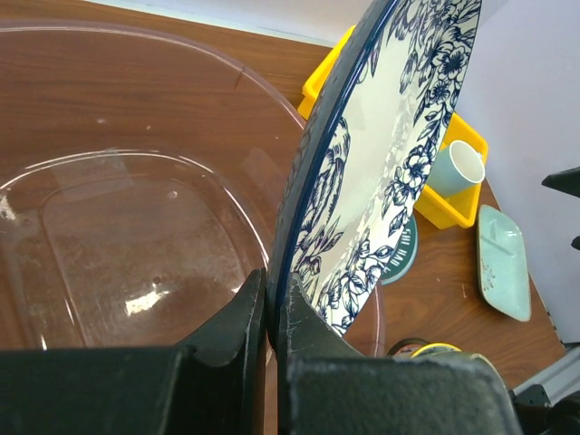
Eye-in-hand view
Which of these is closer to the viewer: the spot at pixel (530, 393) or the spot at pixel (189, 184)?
The spot at pixel (189, 184) is closer to the camera.
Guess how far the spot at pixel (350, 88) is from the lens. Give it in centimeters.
Maybe 9.1 cm.
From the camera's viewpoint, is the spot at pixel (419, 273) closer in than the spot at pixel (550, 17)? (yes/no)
Yes.
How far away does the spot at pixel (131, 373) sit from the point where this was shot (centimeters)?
I'd say 3.2 cm.
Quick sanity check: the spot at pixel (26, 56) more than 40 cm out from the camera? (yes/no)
No.
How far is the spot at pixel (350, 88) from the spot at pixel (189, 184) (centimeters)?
Close to 39.9 cm.
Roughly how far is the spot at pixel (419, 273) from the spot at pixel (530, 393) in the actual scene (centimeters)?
I'd say 27.6 cm.
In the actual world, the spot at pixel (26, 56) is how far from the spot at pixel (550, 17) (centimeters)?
About 91.1 cm.
